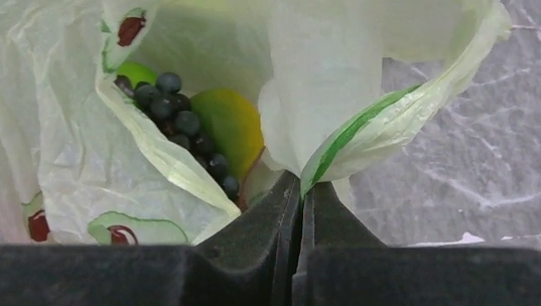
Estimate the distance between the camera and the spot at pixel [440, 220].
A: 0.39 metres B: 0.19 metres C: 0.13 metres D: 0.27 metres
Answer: A
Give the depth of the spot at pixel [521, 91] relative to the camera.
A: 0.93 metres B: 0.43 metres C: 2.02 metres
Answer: B
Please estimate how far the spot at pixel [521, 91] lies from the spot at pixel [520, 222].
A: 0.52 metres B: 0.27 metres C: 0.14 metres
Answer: C
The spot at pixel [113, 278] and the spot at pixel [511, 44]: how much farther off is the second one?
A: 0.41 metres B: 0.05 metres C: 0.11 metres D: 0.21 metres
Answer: A
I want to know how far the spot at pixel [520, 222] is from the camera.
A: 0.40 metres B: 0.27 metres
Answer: A
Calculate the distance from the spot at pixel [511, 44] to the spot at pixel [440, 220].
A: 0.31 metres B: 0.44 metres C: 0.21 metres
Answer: C
